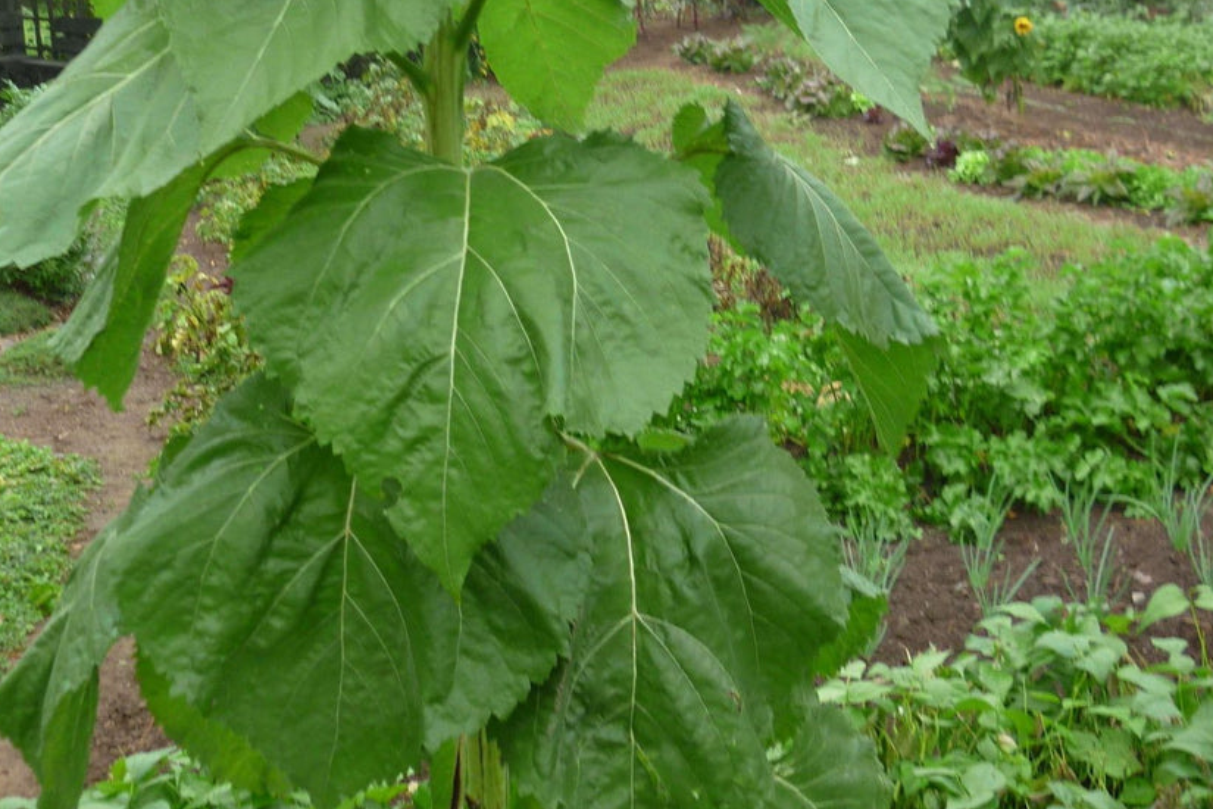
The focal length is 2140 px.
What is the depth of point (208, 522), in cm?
125.9
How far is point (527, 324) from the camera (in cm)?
121.1
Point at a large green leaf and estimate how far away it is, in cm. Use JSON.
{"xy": [478, 316], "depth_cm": 120.9}
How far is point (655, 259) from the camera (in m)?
1.23
